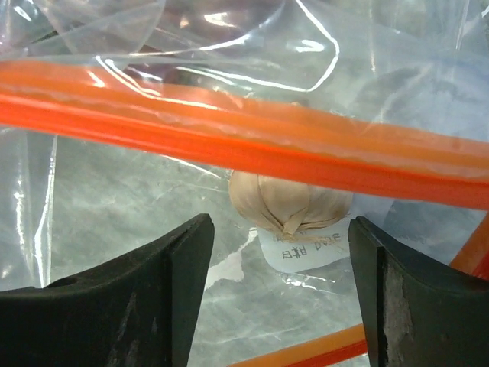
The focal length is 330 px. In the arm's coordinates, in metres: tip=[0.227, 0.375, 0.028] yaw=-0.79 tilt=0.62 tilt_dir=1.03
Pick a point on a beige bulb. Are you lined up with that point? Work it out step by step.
Beige bulb: at (288, 206)
Going straight down, the gripper lands at: (280, 223)
Offset right in the image ≈ 0.006 m
Offset up in the image ≈ 0.011 m
Image right, in the arm's axes = (cos(yaw), sin(yaw)) = (cos(-0.79), sin(-0.79)) = (0.704, -0.710)
Image up, in the arm's axes = (-sin(yaw), cos(yaw)) = (0.710, 0.704)
Move = offset right × image right + offset up × image up = 0.006 × (0.704, -0.710) + 0.011 × (0.710, 0.704) = (0.012, 0.003) m
New position = tip + move = (0.227, 0.375) + (0.012, 0.003) = (0.239, 0.378) m
Length of the move = √(0.012² + 0.003²) = 0.012 m
Lined up (within 0.02 m)? 0.012 < 0.02, so yes
